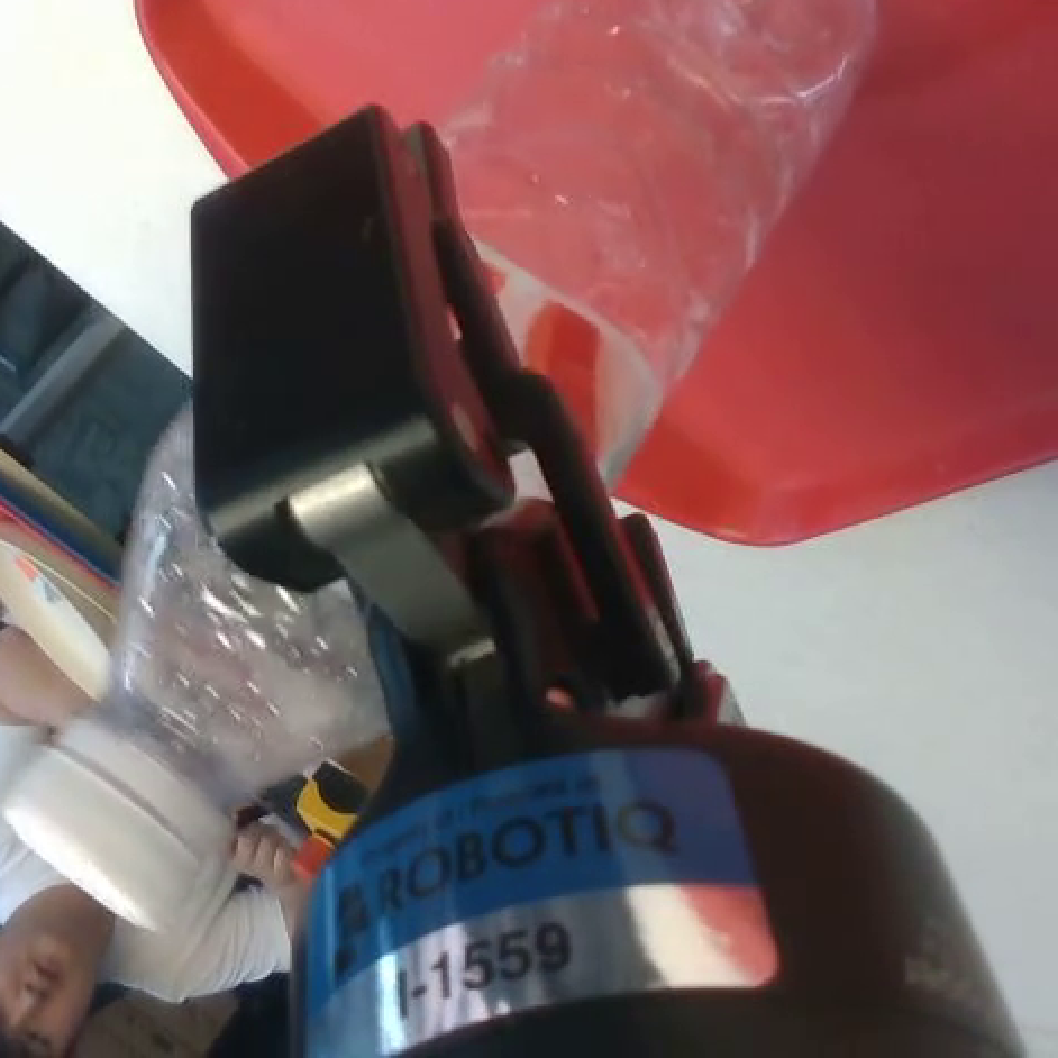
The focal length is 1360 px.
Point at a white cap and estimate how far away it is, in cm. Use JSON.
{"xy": [97, 805], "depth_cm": 20.7}
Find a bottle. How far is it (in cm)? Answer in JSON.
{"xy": [632, 149], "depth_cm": 23.8}
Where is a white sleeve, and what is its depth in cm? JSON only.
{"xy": [7, 872], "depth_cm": 184.8}
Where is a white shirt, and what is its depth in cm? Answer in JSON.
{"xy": [236, 944], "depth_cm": 189.3}
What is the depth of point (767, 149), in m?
0.250
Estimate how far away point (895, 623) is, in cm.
45.6
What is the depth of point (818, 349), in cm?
36.9
